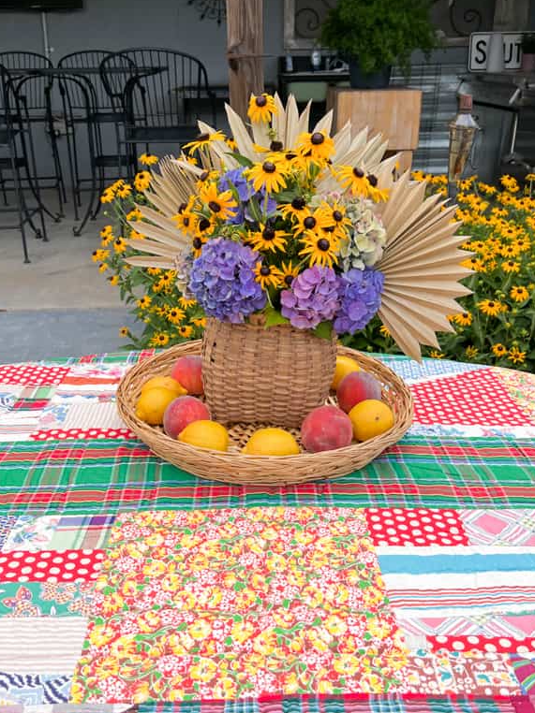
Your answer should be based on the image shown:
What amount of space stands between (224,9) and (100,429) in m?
7.10

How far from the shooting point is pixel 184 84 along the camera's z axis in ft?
22.1

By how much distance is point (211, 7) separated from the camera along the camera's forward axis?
719cm

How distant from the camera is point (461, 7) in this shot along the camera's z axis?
23.4ft

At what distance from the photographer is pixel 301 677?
2.38 feet

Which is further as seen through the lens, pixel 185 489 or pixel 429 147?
pixel 429 147

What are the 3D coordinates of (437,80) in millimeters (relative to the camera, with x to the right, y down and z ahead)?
(1618, -2639, 7030)

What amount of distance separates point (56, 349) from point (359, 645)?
8.86 ft

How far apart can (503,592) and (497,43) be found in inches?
274

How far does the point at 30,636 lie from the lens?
77cm

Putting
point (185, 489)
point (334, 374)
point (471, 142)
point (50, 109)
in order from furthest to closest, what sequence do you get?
point (50, 109), point (471, 142), point (334, 374), point (185, 489)

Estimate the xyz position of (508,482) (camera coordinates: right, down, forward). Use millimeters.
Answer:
(359, 188, 1075)

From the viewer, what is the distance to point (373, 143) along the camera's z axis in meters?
1.11

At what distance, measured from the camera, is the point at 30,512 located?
99 cm

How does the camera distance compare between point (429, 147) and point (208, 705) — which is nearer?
point (208, 705)

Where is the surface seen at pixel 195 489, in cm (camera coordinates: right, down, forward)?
(-11, 20, 105)

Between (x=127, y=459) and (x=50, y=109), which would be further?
(x=50, y=109)

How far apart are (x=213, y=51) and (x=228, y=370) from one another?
695 centimetres

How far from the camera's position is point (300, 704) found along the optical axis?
70cm

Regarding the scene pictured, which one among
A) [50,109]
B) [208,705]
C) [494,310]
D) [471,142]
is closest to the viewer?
[208,705]

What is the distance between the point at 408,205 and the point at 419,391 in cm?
43

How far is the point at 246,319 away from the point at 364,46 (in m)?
2.86

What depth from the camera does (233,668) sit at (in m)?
0.73
